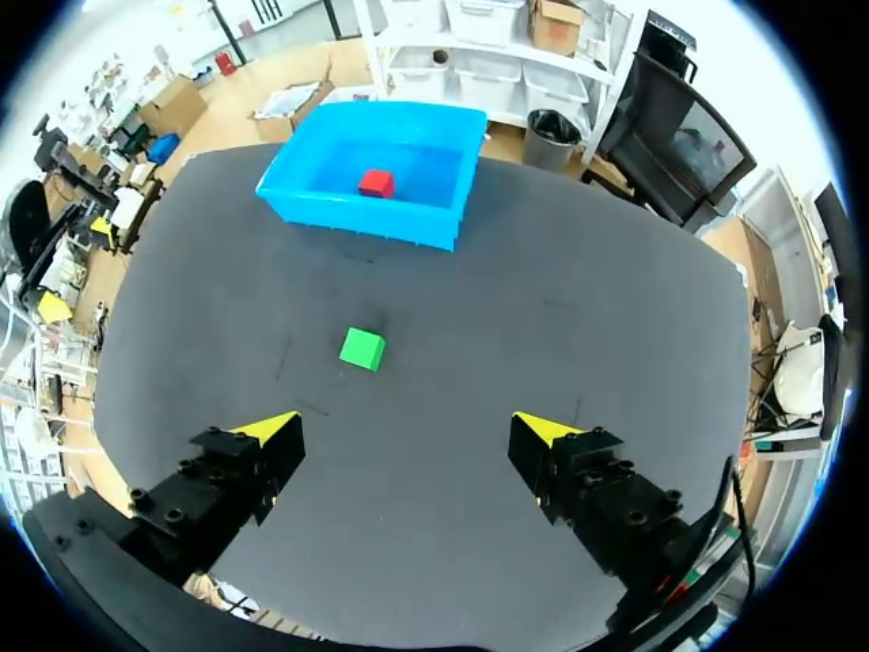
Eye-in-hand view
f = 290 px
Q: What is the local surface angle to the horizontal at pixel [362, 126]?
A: 86°
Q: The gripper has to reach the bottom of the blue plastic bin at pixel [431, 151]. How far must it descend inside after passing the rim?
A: 6.9 cm
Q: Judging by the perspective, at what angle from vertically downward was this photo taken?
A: 14°
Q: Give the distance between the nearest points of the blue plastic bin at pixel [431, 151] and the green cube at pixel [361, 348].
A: 10.0 cm
